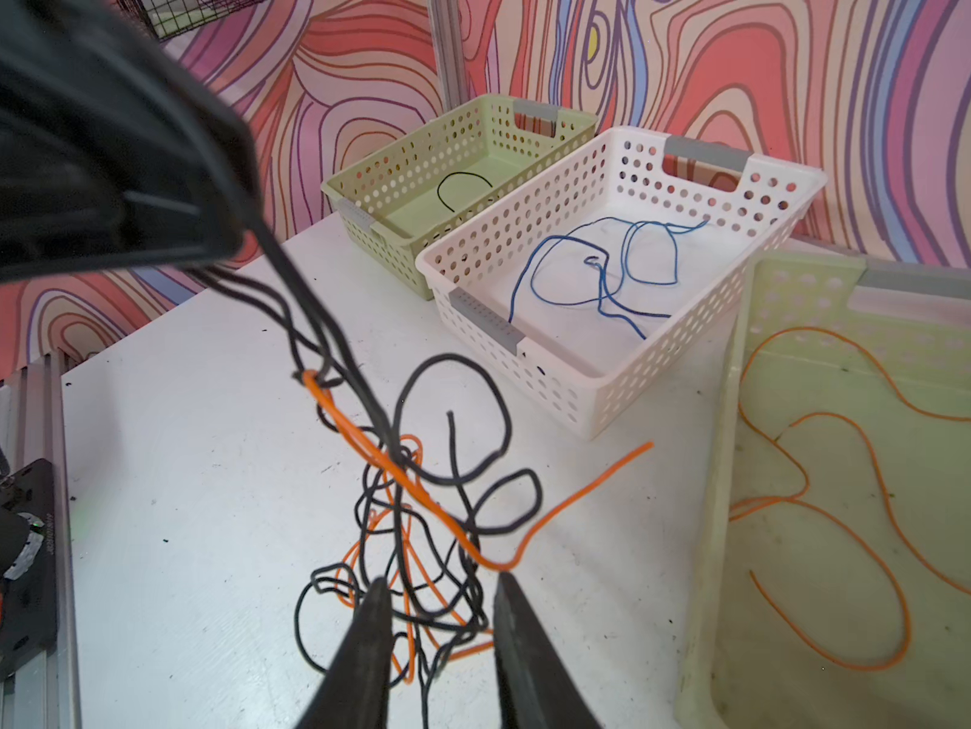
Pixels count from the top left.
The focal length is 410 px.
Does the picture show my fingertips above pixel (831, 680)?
Yes.
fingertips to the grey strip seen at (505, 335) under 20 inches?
Yes
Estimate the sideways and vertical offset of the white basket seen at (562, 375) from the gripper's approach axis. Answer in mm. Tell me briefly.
Move 85 millimetres right and 40 millimetres down.
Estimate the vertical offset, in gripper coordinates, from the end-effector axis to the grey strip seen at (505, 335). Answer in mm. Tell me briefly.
It's 30 millimetres down.
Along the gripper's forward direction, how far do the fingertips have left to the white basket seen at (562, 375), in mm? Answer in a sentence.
The along-axis distance from the fingertips to the white basket seen at (562, 375) works out to 172 millimetres.
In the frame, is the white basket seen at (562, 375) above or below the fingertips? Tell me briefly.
The white basket seen at (562, 375) appears above the fingertips in the frame.
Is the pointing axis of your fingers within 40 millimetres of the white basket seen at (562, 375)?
No
